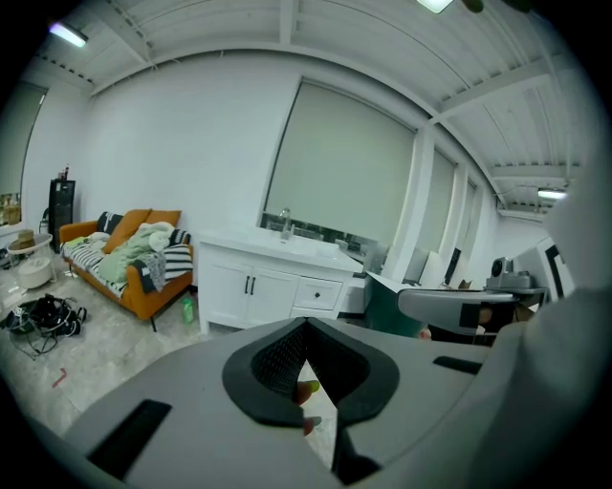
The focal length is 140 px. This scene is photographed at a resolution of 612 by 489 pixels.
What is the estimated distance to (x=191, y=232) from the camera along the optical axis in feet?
3.792

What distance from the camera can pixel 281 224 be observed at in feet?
4.814

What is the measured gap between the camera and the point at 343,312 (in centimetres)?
149.4

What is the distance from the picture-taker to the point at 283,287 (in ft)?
2.889

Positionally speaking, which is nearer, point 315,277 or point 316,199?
point 315,277

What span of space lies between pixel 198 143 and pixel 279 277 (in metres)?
1.418

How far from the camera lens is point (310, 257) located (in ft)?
2.695

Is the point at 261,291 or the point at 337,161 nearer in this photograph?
the point at 261,291

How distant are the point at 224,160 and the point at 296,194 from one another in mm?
745

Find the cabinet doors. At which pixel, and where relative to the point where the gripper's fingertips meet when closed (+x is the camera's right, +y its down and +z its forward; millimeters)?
(229, 287), offset (-476, 206, 723)

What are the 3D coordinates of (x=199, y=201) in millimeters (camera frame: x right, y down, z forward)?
(-949, -399, 1110)

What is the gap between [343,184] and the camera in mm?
1424

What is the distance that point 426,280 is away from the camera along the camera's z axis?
1.968m

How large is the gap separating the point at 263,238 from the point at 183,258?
70.7cm

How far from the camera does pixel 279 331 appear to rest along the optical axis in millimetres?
82

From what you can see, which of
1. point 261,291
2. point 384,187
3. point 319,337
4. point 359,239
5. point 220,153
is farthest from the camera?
point 359,239

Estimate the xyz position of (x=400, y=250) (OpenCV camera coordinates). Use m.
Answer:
(1.149, 0.058, 1.548)

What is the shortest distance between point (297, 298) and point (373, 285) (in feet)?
2.255
